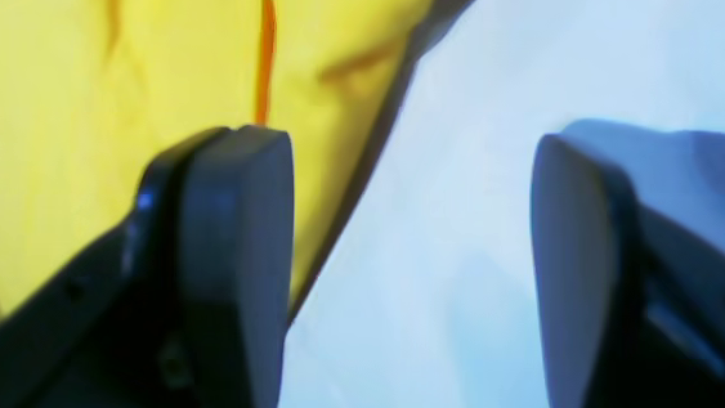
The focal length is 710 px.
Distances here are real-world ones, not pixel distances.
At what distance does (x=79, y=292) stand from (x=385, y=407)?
5.27 inches

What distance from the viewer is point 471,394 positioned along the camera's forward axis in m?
0.170

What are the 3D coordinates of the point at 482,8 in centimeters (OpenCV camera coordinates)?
(2.5, -4.0, 14.7)

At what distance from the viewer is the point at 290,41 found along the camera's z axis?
0.188 metres

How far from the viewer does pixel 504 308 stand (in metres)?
0.156

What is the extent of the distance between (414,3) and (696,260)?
0.312 feet

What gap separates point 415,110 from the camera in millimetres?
169

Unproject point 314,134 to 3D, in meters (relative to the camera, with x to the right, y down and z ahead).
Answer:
(-0.012, -0.018, 0.189)

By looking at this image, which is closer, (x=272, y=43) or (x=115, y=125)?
(x=272, y=43)

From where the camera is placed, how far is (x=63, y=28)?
346 millimetres

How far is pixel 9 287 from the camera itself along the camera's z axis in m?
0.590

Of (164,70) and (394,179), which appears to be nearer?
(394,179)

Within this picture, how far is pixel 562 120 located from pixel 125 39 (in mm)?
205

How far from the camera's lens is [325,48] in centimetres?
17.6

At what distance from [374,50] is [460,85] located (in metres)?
0.024

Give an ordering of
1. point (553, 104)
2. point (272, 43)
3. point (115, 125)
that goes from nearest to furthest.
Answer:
point (553, 104)
point (272, 43)
point (115, 125)

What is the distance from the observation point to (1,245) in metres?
0.577

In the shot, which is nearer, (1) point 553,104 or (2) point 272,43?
(1) point 553,104

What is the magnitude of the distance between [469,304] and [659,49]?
73 mm

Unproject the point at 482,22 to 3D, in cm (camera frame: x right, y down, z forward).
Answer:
(2.5, -3.7, 14.8)

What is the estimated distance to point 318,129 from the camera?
7.38 inches

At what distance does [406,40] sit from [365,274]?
65mm

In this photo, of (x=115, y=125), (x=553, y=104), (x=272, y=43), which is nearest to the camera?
(x=553, y=104)
